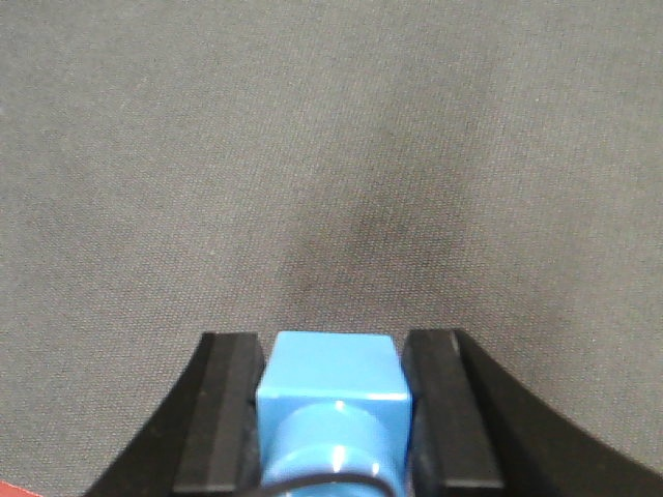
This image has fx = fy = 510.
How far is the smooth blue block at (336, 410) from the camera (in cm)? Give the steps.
Physical span ≈ 2.7 cm
Opposite edges: (257, 404), (411, 417)
Apparent span = √((411 - 257)² + (417 - 404)²) = 155 px
Depth = focal length · physical span / apparent span = 510 · 2.7 / 155 = 8.9 cm
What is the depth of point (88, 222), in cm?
29.6
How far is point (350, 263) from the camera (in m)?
0.28
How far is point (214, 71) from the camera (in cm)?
31.3
